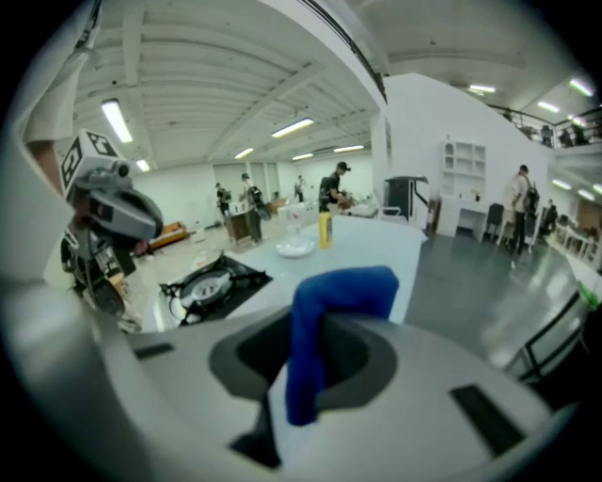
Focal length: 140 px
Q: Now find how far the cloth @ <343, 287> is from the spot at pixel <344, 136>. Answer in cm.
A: 575.7cm
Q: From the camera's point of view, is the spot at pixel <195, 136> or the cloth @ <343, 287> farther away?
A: The spot at pixel <195, 136>
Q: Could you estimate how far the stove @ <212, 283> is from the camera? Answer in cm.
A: 28.1cm
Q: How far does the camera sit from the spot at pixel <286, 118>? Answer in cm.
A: 272.2cm
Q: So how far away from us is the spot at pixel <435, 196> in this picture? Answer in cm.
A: 234.1cm
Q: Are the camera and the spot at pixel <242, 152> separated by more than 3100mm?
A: Yes
